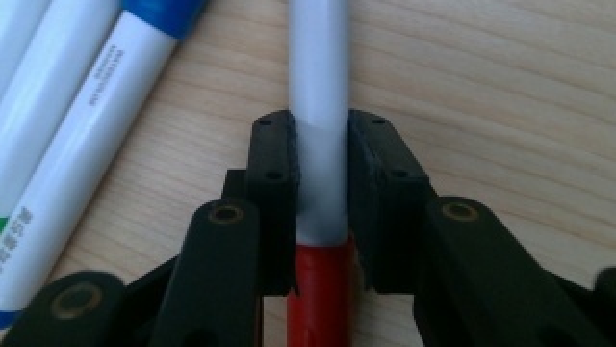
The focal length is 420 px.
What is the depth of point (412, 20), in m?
0.11
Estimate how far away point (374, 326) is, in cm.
11.3
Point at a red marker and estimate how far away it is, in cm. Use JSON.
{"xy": [320, 307], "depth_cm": 8.5}
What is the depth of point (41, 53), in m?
0.10
